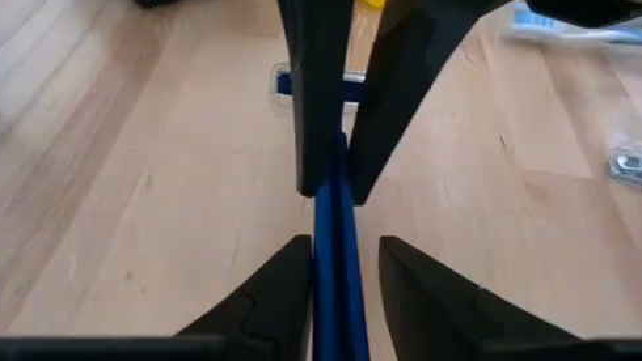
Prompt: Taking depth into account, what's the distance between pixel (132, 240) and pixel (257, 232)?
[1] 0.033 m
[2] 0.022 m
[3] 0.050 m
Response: 3

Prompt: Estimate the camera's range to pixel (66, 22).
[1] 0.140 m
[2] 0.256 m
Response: 2

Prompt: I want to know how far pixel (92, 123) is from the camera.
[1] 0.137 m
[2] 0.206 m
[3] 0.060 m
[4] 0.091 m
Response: 2

